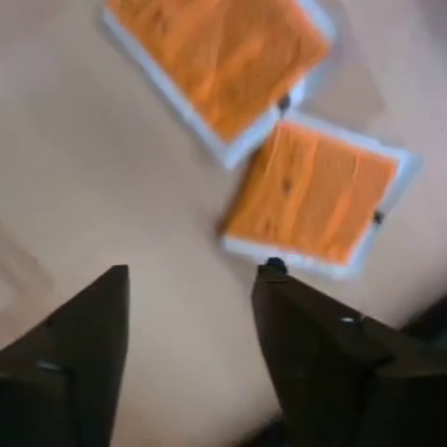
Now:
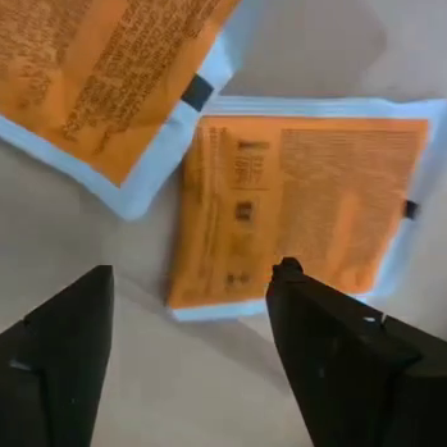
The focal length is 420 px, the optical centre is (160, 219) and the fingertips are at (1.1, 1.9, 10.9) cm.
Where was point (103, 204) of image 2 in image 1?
[213, 154]
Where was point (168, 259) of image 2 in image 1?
[232, 202]
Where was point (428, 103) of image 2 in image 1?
[400, 150]
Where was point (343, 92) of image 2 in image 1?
[356, 130]
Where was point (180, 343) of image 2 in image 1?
[219, 274]
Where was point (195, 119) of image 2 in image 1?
[276, 120]
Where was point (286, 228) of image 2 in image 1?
[306, 204]
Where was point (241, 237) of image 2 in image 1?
[280, 201]
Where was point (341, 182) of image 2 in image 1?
[343, 185]
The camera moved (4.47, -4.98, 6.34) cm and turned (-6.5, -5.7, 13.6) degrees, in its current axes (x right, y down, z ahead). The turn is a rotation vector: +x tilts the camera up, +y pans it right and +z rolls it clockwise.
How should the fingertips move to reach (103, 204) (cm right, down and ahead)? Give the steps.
In image 1: (213, 154)
Lens distortion: small
Corrected for the turn = (213, 154) rotated by (6.5, 5.7, -13.6) degrees = (234, 87)
Shift in x = 234 - 103 = 131 px
Pixels from centre = 234 - 160 = 74 px
Depth = (focal length × move right - pixels from centre × move ahead) / shift = (420 × 4.47 - 74 × 6.34) / 131 = (1877.4 - 469.16) / 131 = 1408.24 / 131 = 10.7 cm
Right of the camera = (x - centre x) × depth / focal length = (103 - 160) × 10.7 / 420 = -1.5 cm
Down from the camera = (y - centre y) × depth / focal length = (204 - 219) × 10.7 / 420 = -0.4 cm
Offset = (right, down, depth) - fingertips = (-1.5, -0.4, 10.7) - (1.1, 1.9, 10.9) = (-2.6, -2.3, -0.2) cm
Would the fingertips close on that exact spot? no
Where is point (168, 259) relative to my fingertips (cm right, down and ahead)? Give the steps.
In image 1: (232, 202)
Lens distortion: small
Corrected for the turn = (232, 202) rotated by (6.5, 5.7, -13.6) degrees = (265, 131)
Shift in y = 131 - 259 = -128 px
Pixels from centre = 131 - 219 = -88 px
Depth = (focal length × move down - pixels from centre × move ahead) / shift = (420 × (-4.98) - (-88) × 6.34) / (-128) = (-2091.6 - (-557.92)) / (-128) = -1533.68 / (-128) = 12.0 cm
Right of the camera = (x - centre x) × depth / focal length = (168 - 160) × 12.0 / 420 = 0.2 cm
Down from the camera = (y - centre y) × depth / focal length = (259 - 219) × 12.0 / 420 = 1.1 cm
Offset = (right, down, depth) - fingertips = (0.2, 1.1, 12.0) - (1.1, 1.9, 10.9) = (-0.9, -0.8, 1.1) cm
Would the fingertips close on that exact spot? maybe
